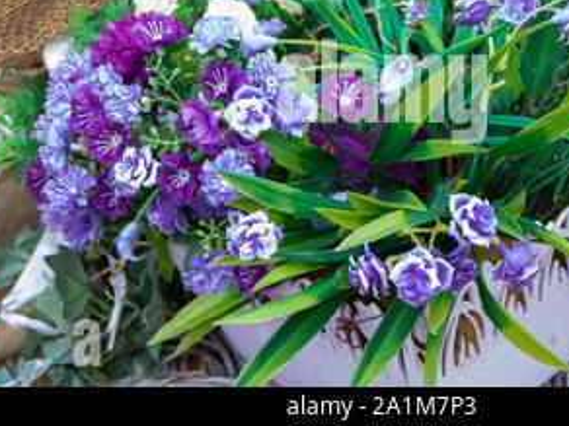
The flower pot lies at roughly 79.7 centimetres from the camera.
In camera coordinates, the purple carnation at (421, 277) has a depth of 68.9 centimetres.
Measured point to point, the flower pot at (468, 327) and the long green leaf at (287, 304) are 13.3 centimetres apart.
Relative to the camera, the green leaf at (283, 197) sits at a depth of 74.5 centimetres.
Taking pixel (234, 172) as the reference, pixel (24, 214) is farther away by 39.3 centimetres.
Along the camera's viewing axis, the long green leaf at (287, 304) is 74.3 centimetres out.
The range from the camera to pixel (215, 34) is 75.4 centimetres.
